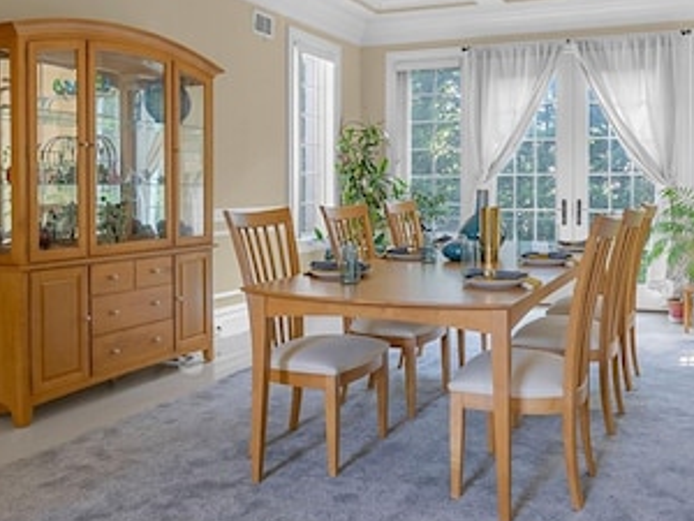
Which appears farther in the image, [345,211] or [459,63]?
[459,63]

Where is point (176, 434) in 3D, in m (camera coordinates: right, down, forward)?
(-0.76, 0.78, 3.55)

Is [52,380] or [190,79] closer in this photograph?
[52,380]

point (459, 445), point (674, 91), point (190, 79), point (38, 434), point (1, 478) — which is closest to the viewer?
point (459, 445)

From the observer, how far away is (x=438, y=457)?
3.11m

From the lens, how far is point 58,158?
12.7 feet

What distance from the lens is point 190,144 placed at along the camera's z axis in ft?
15.6

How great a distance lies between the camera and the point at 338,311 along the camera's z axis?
2.66 metres

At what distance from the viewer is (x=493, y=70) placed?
672 centimetres

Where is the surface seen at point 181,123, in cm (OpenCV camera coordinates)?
(-102, -87, 464)

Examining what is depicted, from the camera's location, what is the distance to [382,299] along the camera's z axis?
259 centimetres

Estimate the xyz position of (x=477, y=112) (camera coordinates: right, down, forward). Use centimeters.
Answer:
(128, -144, 682)

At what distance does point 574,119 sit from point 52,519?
541 cm

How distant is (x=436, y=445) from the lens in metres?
3.25

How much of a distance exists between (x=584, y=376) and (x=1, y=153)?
2992 millimetres

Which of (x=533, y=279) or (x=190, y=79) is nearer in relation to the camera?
(x=533, y=279)

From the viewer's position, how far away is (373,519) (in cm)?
258

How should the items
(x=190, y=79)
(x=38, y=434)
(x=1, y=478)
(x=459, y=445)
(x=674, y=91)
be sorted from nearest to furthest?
(x=459, y=445) → (x=1, y=478) → (x=38, y=434) → (x=190, y=79) → (x=674, y=91)

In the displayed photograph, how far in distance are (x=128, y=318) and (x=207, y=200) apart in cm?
99

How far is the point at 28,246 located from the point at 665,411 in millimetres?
3242

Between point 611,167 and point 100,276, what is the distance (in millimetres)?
4548

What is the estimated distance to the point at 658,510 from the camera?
2.52 meters

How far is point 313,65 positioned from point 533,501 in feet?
16.7
